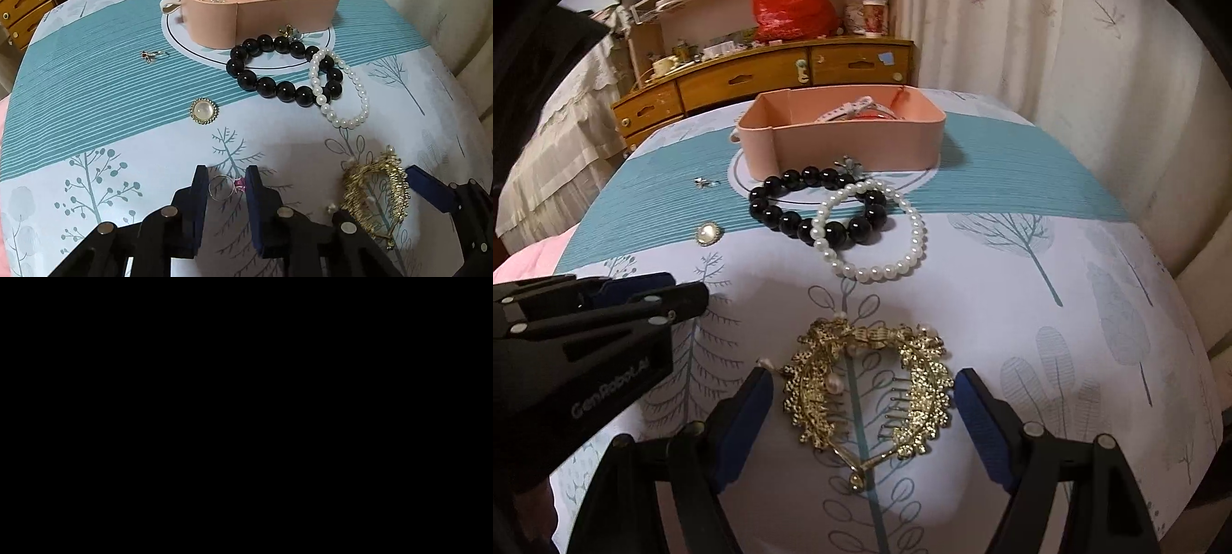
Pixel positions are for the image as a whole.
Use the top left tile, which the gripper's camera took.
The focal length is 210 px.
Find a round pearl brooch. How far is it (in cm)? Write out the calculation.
Position in the image: (204, 111)
Opposite edges: (197, 122), (210, 99)
Span in the image = √((210 - 197)² + (122 - 99)²) = 26 px
Real span ≈ 1.9 cm
Distance from the camera = focal length · real span / span in the image = 210 · 1.9 / 26 = 15.3 cm
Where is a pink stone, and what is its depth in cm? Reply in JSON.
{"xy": [224, 186], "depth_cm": 12.7}
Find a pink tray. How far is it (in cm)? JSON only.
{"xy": [259, 15], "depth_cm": 16.4}
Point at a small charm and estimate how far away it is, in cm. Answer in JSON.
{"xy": [289, 31], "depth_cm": 18.4}
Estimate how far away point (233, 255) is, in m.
0.106
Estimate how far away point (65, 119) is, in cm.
15.0
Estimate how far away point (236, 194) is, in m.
0.124
